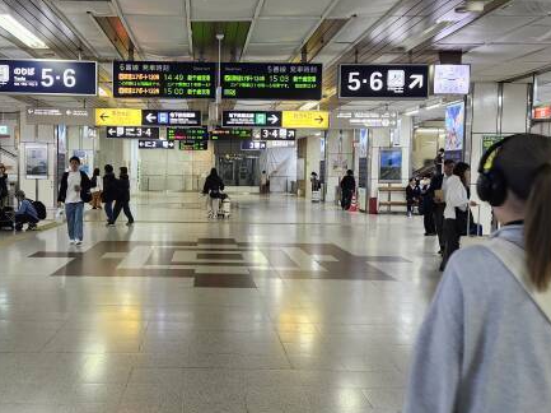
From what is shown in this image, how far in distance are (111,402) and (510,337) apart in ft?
11.1

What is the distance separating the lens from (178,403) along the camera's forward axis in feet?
14.2

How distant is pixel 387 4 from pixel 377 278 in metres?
3.92

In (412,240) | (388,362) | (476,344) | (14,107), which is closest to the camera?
(476,344)

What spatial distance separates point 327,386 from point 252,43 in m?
8.75

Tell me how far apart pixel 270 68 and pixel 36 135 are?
1557 cm

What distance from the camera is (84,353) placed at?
17.7 feet

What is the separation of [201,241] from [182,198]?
73.7 ft

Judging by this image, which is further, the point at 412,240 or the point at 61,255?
the point at 412,240

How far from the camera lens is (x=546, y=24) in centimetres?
1060

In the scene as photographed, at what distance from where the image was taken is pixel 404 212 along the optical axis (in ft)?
83.8

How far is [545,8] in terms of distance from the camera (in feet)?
31.3

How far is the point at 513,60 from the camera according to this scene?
44.8 feet

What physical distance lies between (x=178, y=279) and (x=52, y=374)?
4.37 metres

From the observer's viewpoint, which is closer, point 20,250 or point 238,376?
point 238,376

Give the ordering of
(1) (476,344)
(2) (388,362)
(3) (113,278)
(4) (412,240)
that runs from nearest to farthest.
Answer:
(1) (476,344), (2) (388,362), (3) (113,278), (4) (412,240)

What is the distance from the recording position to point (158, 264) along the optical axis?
10622 mm

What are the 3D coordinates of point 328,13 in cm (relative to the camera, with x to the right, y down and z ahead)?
(77, -287, 994)

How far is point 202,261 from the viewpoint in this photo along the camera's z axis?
36.2 ft

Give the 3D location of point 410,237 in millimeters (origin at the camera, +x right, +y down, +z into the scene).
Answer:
(3161, 750, 16035)

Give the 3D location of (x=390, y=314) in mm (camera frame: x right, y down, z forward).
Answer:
(1248, 1195, 7427)

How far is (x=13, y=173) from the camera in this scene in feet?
97.3

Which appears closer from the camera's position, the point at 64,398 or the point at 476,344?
the point at 476,344
